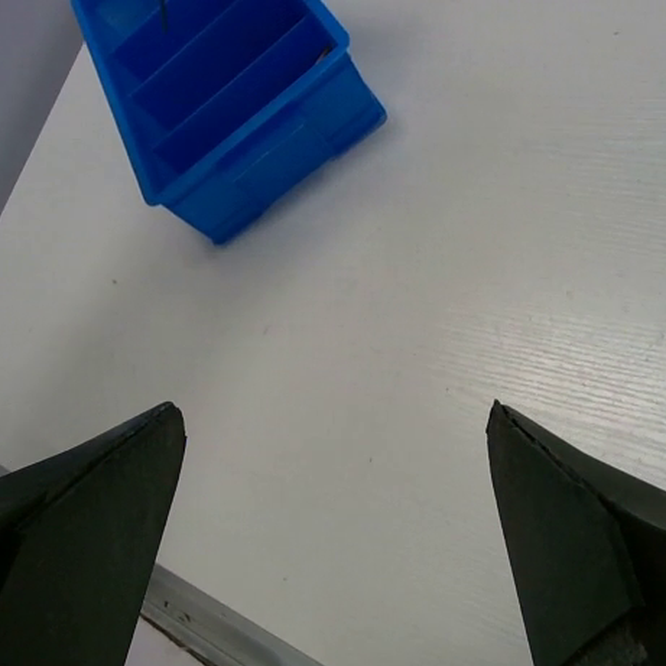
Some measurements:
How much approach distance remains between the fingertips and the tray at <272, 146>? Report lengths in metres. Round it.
0.32
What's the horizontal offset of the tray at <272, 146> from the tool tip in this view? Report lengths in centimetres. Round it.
left: 6
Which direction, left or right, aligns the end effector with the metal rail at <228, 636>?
left
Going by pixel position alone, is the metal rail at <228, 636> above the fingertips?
no
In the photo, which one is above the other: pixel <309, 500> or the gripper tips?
the gripper tips
